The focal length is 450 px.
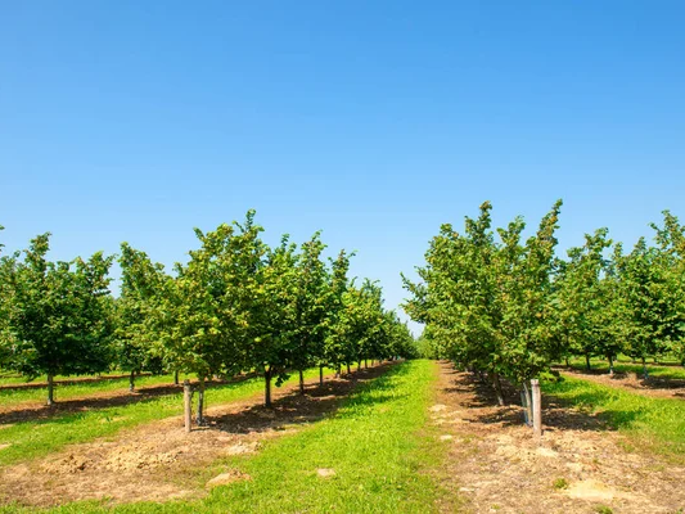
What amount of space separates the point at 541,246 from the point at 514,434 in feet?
23.0

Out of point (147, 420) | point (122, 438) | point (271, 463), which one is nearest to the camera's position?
point (271, 463)

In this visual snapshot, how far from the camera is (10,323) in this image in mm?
26382

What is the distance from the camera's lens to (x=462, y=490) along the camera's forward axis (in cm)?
1138

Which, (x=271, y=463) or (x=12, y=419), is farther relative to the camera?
(x=12, y=419)

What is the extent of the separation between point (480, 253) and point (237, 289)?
10.3 m

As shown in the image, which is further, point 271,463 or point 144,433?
point 144,433

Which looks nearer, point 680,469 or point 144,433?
point 680,469

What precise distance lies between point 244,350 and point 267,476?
8.23 m

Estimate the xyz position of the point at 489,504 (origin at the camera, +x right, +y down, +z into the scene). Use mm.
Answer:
(3362, 5683, 10339)

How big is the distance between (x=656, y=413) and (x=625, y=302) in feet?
53.1

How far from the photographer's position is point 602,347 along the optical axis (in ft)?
130

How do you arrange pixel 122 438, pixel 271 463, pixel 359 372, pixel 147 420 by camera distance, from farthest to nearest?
pixel 359 372 > pixel 147 420 > pixel 122 438 > pixel 271 463

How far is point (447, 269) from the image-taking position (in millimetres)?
21068

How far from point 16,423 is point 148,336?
29.1 ft

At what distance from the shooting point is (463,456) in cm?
1440

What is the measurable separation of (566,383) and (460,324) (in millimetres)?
21087

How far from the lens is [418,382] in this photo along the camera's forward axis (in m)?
37.0

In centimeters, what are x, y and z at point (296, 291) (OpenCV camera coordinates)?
(-256, 190, 2486)

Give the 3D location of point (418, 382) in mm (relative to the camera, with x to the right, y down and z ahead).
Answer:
(6222, 10305, 36959)

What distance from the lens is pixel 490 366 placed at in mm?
17116

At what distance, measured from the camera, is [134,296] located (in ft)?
130

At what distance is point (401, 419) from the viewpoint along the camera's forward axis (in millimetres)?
20383
